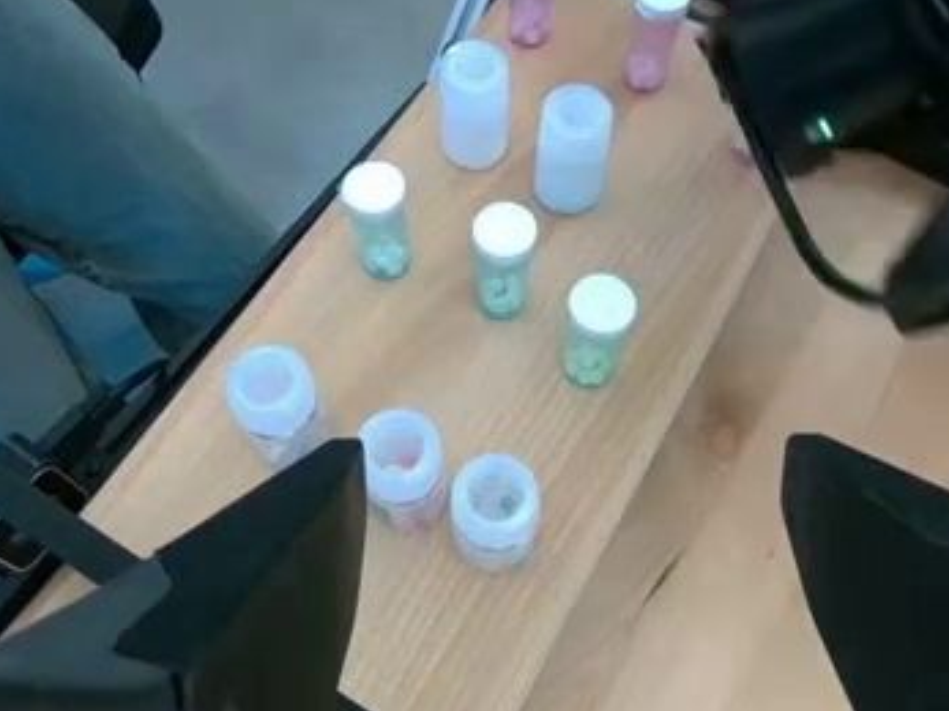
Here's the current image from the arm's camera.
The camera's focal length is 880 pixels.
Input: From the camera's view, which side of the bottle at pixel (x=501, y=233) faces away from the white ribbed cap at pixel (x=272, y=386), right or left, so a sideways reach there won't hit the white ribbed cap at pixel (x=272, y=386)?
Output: Right
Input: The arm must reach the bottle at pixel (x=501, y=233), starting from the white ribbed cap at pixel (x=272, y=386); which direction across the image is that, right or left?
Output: Right
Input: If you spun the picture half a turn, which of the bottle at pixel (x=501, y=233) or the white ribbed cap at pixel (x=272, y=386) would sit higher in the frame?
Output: The white ribbed cap
